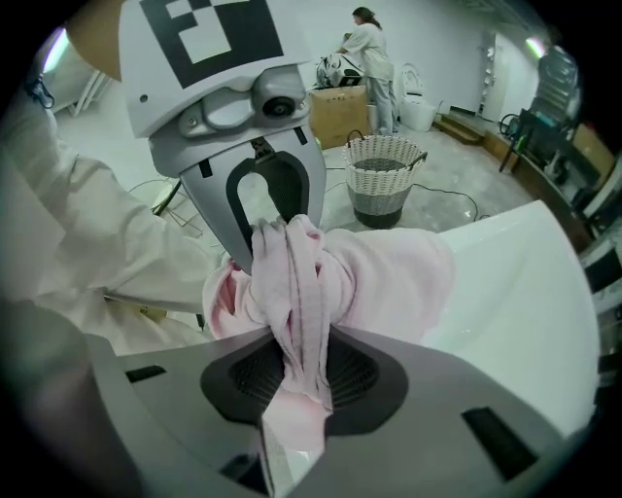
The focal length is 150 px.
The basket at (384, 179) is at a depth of 507 millimeters.
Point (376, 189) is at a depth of 566 millimeters.
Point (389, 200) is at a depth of 620 millimeters.
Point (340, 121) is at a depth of 1241 millimeters.
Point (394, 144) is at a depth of 645 millimeters.
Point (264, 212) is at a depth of 1156 millimeters.
